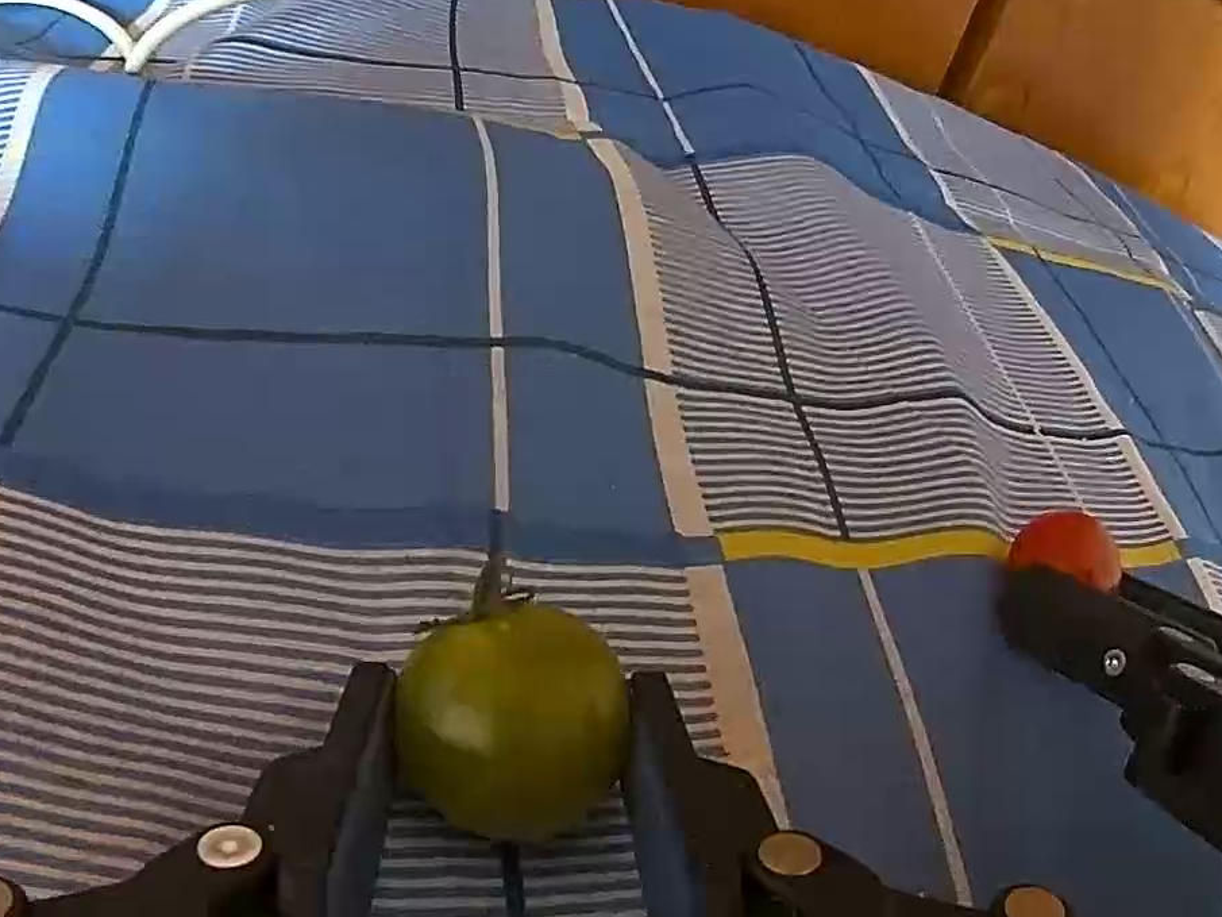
Query: If you're looking at the red tomato seen at <1067, 548> in the image and want to look at the green tomato seen at <512, 717> next, which way do you shift your gaze, right or left?
(A) right
(B) left
Result: (B)
Query: A point further along the ray from the green tomato seen at <512, 717> past the red tomato seen at <1067, 548> lies on which side of the red tomato seen at <1067, 548>, left or right?
(A) left
(B) right
Result: (B)
Query: Assuming they are the same real size, which would fill more of this camera's frame, the green tomato seen at <512, 717> or the red tomato seen at <1067, 548>?
(A) the green tomato
(B) the red tomato
Result: (A)
Query: First claim: the red tomato seen at <1067, 548> is nearer the camera than the green tomato seen at <512, 717>. Second claim: the green tomato seen at <512, 717> is nearer the camera than the red tomato seen at <1067, 548>. Which is true, the second claim or the first claim?
(A) the first claim
(B) the second claim
Result: (B)
